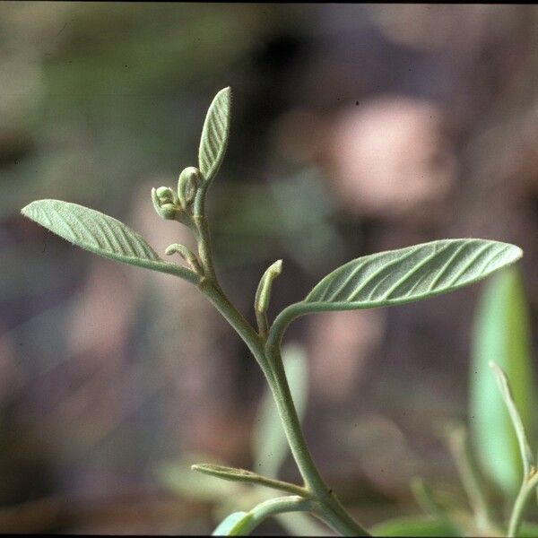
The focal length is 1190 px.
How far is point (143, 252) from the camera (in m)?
0.168
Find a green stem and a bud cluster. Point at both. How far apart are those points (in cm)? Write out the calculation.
Green stem: pixel (277, 389), depth ≈ 17.9 cm
Bud cluster: pixel (177, 198), depth ≈ 17.2 cm
Offset across the image ≈ 3.2 cm
Depth offset = 17.9 - 17.2 = 0.7 cm
Total distance = √(offset across the image² + depth offset²) = √(3.2² + 0.7²) = 3.3 cm
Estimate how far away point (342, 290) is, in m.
0.175
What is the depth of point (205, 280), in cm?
17.0
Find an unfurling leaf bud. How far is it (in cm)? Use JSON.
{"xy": [188, 185], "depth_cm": 17.1}
